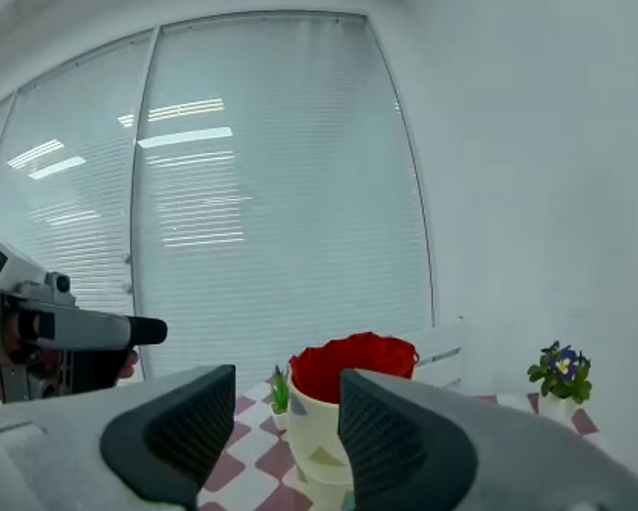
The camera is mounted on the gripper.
depth from camera for the point at (x=230, y=110)
Report lengths in inches. Reply in plain English. 29.9 in.
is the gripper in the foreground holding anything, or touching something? It doesn't look like it's gripping anything, though its right finger overlaps the pale container in view so contact is hard to rule out.
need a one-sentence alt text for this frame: Wrist-camera view of an open gripper in front of a cream container with a red rim on a checkered tabletop, with large blinds-covered windows behind.
Range to the bucket seen at (x=317, y=430) in inches? Reply in plain English. It's about 9.2 in away.
the point at (x=383, y=100) further than 80 in from cam
True or false? False.
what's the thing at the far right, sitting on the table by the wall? a small potted plant with a purple flower
Which sits in front relative to the camera, the point at (x=126, y=234) or the point at (x=380, y=406)? Reply in plain English. The point at (x=380, y=406), by the look of it.
